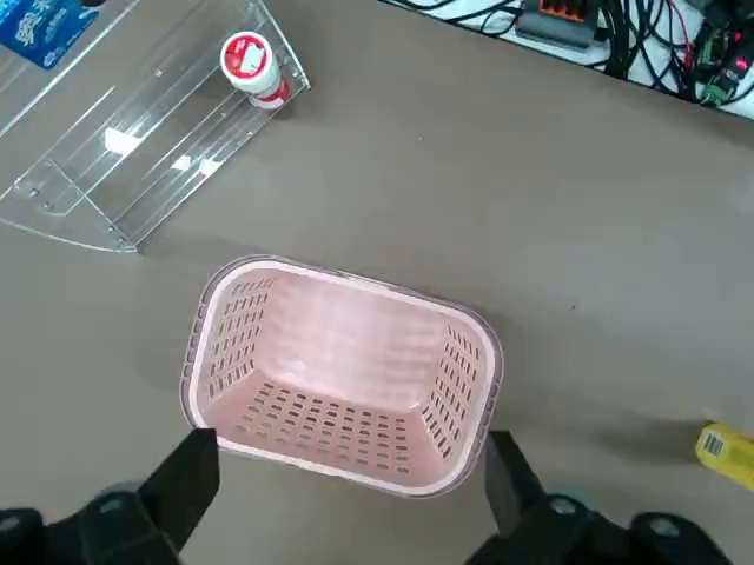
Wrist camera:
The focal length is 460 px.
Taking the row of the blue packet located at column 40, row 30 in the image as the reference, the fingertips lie below it.
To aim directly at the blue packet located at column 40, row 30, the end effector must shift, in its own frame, up.
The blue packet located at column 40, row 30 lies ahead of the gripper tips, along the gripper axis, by 22 cm.
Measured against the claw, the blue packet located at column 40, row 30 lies left.
